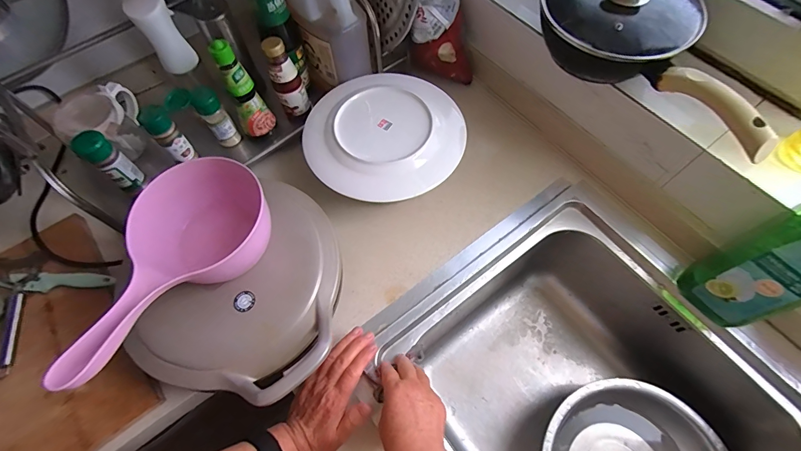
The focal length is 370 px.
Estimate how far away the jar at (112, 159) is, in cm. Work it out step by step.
Endpoints: (77, 135), (144, 185)
Actual span ≈ 12.5 cm
Apparent span = √((144 - 77)² + (185 - 135)²) = 84 px
Distance from the camera = focal length · actual span / apparent span = 370 · 12.5 / 84 = 55.1 cm
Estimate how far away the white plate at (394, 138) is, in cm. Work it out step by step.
Endpoints: (301, 139), (467, 139)
Actual span ≈ 25.6 cm
Apparent span = 467 - 301 = 166 px
Distance from the camera = focal length · actual span / apparent span = 370 · 25.6 / 166 = 57.1 cm
